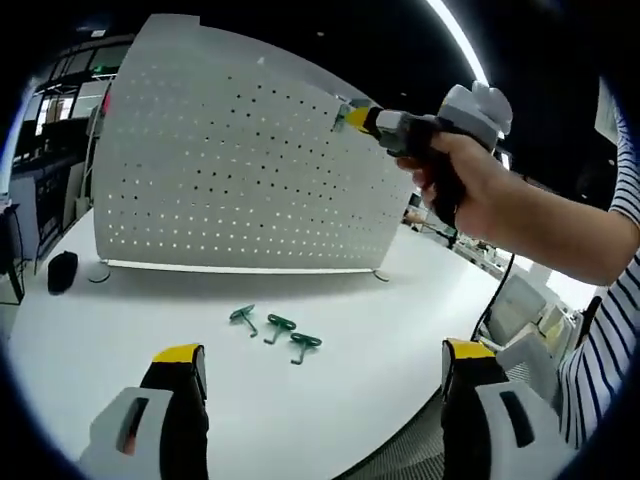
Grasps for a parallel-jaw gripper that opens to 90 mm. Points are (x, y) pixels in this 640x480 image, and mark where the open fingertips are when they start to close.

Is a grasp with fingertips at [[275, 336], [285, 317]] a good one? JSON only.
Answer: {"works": true}

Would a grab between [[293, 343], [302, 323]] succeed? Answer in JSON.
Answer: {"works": false, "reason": "slips"}

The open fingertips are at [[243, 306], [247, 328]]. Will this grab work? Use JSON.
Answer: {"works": true}

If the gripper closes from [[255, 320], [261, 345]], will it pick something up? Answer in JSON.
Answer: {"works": false, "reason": "slips"}

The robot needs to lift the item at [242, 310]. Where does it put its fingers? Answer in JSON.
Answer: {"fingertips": [[232, 307], [242, 331]]}

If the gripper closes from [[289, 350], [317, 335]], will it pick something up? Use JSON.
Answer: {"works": true}

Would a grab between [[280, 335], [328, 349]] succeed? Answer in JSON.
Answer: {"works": true}

